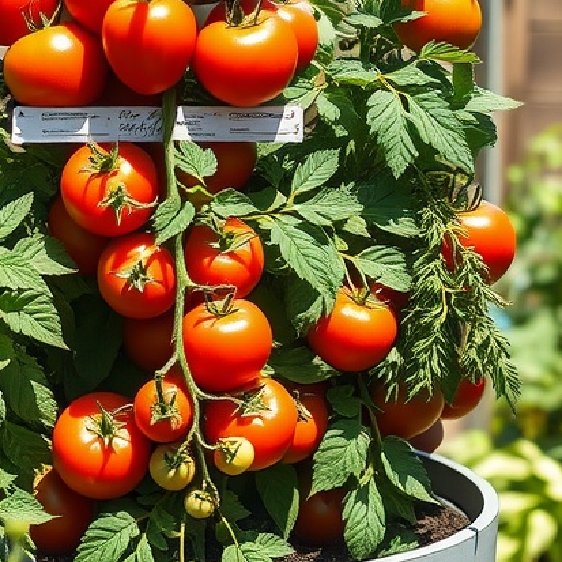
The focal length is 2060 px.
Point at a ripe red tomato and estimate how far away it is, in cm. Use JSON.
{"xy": [100, 447], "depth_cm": 131.1}
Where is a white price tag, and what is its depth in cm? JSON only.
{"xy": [154, 128], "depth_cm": 134.0}
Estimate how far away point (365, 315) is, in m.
1.347
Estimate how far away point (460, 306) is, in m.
1.359
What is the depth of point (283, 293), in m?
1.391
